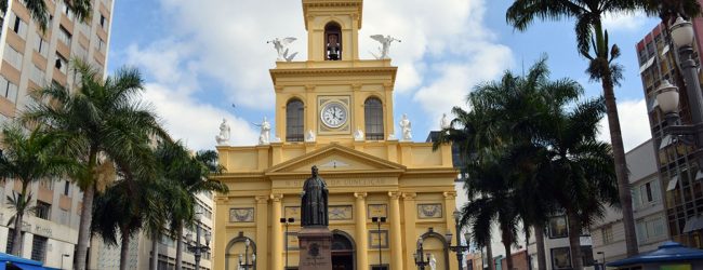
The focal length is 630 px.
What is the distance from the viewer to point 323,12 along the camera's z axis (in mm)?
46625

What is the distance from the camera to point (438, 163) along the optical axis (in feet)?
140

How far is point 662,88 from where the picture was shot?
9.48 meters

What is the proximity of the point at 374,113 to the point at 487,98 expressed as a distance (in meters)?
17.0

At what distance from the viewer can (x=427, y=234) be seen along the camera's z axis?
132 ft

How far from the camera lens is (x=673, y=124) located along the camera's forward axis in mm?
9438

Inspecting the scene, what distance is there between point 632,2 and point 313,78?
28509 mm

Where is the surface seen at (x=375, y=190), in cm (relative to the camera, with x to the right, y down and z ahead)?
(158, 361, 4047)

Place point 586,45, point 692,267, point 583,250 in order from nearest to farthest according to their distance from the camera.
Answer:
point 692,267 → point 586,45 → point 583,250

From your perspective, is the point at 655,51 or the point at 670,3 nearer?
the point at 670,3

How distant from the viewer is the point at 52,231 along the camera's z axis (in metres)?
37.2

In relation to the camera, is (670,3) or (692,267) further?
(670,3)

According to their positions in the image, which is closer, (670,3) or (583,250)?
(670,3)

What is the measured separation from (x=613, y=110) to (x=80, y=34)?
3683cm

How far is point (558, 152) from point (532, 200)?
200cm

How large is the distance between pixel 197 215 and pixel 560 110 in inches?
669

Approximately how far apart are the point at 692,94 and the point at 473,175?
21.2 meters

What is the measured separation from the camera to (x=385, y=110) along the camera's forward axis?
144ft

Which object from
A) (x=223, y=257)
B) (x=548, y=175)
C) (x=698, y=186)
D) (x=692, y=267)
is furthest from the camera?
(x=223, y=257)

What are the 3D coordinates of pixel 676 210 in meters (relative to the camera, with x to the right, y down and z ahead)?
(18.24, 4.22, 35.09)

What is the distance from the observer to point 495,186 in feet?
95.8

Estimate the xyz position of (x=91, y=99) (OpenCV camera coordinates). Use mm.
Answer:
(-9251, -1250, 22234)

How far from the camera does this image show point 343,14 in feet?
153
